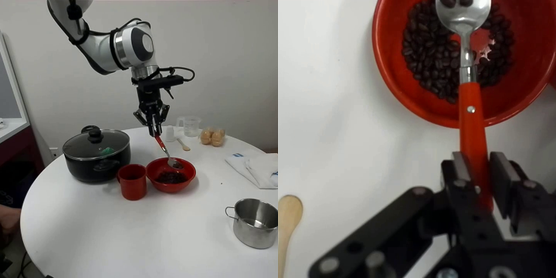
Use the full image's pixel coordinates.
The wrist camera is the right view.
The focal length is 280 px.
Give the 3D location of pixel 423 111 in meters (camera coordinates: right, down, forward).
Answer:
(0.006, -0.024, 0.250)

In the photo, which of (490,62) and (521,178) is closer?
(521,178)

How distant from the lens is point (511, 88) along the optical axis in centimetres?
27.1

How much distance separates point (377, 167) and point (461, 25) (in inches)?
6.79

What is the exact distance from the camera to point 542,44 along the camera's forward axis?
0.818 ft

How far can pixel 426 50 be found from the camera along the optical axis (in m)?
0.28

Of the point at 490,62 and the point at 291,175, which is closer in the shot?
the point at 490,62

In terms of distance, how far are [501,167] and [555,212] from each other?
49mm

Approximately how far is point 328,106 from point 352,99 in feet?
0.09

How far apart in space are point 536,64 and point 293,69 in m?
0.25

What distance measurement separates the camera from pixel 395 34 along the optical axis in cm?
27.7

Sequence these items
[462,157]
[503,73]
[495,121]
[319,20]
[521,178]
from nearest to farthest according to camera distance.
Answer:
1. [521,178]
2. [462,157]
3. [495,121]
4. [503,73]
5. [319,20]

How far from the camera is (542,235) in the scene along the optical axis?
0.310 ft

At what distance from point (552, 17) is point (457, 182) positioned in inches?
7.39

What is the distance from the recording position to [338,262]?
3.37 inches

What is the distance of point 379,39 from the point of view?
0.823 feet

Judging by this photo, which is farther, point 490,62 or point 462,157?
point 490,62

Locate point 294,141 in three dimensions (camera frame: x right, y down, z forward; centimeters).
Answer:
(-13.5, 0.3, 31.7)

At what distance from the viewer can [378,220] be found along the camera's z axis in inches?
4.10

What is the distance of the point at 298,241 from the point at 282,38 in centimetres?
22.6

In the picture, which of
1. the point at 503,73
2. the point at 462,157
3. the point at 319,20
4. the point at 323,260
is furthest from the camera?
the point at 319,20

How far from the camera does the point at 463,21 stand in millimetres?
212

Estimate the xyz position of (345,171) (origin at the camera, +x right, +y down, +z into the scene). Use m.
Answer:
(-0.079, 0.036, 0.316)
